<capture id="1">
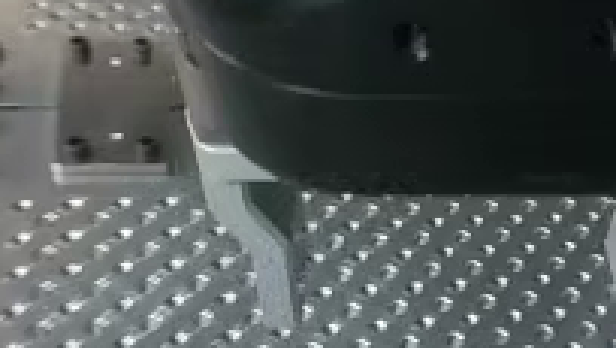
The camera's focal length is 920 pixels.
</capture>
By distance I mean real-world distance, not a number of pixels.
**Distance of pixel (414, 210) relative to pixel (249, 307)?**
about 10.1 cm

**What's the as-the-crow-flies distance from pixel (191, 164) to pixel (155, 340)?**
about 10.7 cm

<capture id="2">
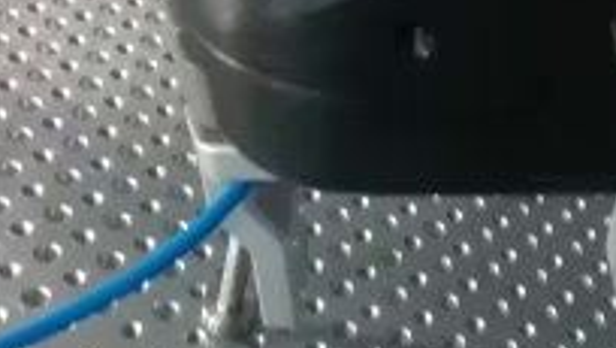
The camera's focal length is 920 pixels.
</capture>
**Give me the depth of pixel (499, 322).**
about 32.9 cm

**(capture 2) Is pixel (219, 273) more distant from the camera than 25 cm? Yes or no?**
yes

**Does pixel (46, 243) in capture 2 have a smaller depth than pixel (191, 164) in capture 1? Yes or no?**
yes

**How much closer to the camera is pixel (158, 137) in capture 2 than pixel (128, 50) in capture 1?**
12.4 cm

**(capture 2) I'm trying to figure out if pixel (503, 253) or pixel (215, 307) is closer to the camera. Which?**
pixel (215, 307)

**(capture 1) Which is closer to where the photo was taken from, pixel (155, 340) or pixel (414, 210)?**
pixel (155, 340)

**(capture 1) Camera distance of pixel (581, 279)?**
about 40.6 cm

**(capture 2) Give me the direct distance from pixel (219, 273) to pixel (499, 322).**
about 10.3 cm

